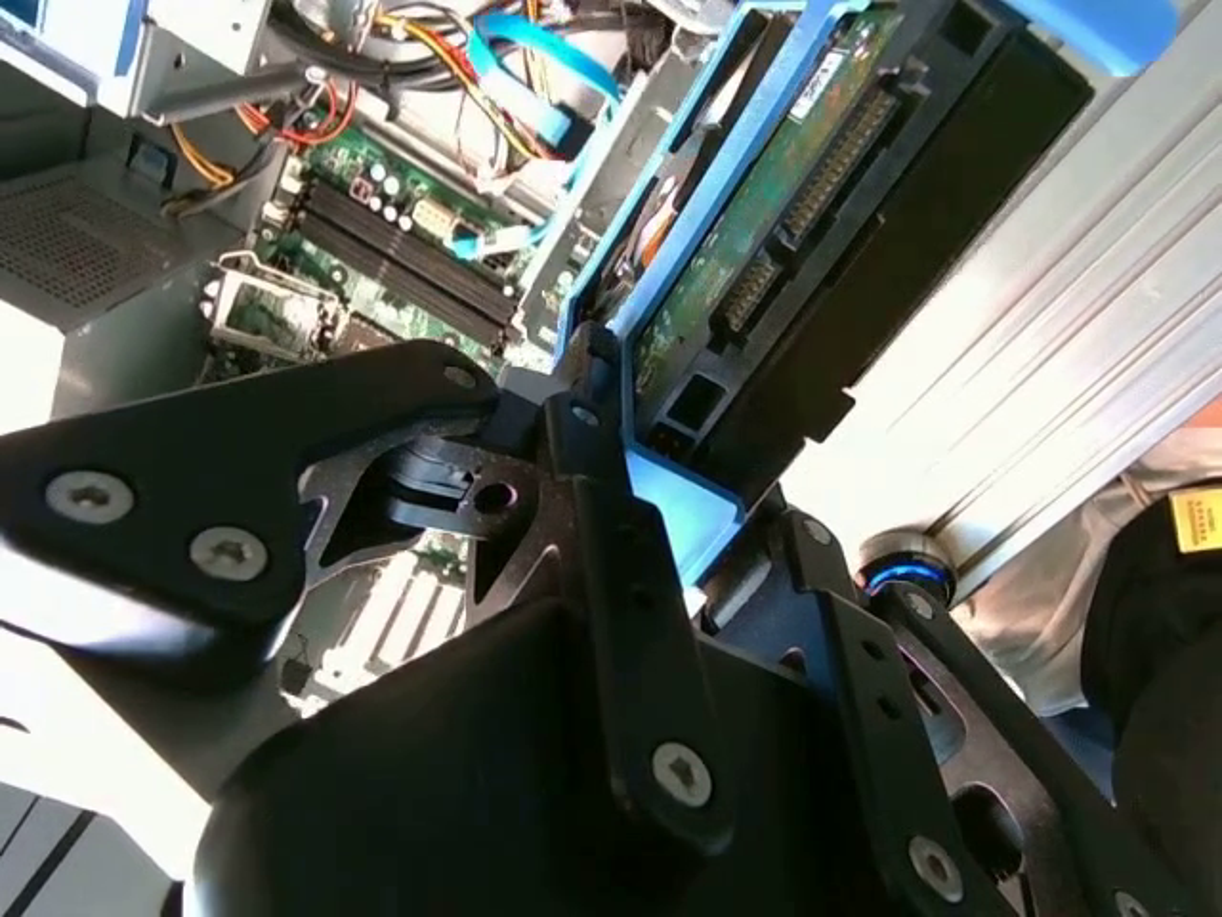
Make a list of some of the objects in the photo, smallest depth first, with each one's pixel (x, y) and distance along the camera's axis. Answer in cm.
- green motherboard: [778, 190], 11.8 cm
- blue flat cable: [548, 121], 21.4 cm
- green motherboard: [354, 163], 40.6 cm
- green motherboard: [403, 319], 45.2 cm

